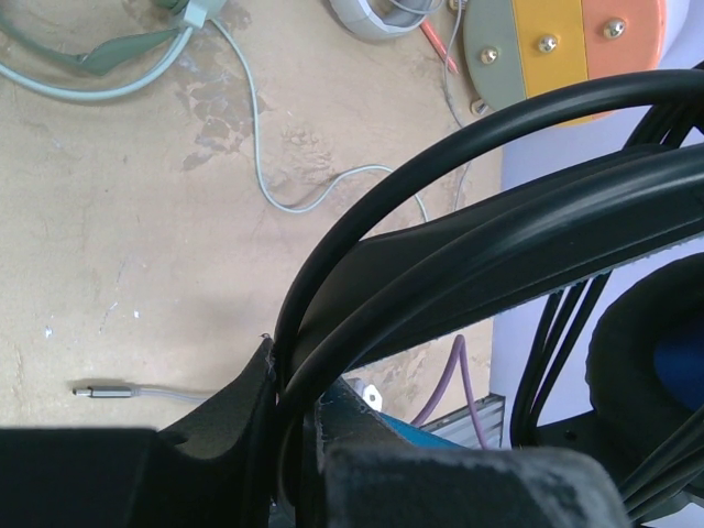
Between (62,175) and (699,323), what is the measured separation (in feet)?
1.368

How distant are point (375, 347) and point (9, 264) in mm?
360

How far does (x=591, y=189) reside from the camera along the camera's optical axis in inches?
3.21

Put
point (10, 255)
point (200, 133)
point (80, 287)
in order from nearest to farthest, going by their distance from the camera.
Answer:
1. point (10, 255)
2. point (80, 287)
3. point (200, 133)

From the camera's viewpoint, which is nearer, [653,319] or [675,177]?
[675,177]

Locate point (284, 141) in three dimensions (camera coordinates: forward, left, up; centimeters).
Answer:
(51.2, 7.4, 13.3)

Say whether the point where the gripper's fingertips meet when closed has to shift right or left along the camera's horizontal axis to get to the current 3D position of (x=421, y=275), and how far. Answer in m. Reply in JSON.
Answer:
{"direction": "right", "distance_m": 0.029}

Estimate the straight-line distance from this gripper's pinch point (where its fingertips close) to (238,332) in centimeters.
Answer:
36.4

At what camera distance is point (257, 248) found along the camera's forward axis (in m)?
0.501

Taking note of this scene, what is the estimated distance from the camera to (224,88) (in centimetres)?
45.7

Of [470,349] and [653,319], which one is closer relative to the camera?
[653,319]

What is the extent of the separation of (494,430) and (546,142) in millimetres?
520

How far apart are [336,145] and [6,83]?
0.330 metres

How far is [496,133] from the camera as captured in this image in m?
0.096

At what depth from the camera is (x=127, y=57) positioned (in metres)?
0.362

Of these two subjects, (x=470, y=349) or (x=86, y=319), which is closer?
(x=86, y=319)

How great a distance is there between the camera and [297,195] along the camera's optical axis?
0.532 metres

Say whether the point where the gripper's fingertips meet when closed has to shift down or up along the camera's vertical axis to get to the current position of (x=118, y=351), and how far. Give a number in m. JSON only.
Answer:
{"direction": "down", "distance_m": 0.051}

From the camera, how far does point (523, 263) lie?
0.094 meters

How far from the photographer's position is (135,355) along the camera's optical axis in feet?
1.375

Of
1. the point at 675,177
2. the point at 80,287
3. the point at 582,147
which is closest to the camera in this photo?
the point at 675,177

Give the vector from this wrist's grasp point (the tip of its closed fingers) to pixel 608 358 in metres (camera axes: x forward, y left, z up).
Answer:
(0.047, -0.119, -0.011)

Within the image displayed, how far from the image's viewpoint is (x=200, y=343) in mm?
464

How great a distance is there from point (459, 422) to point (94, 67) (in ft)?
2.361

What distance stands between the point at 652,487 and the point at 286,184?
0.425m

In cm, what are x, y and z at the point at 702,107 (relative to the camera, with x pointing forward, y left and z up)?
(10.1, -7.2, 3.2)

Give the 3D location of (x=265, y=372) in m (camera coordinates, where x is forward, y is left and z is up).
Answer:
(0.115, 0.021, -0.027)
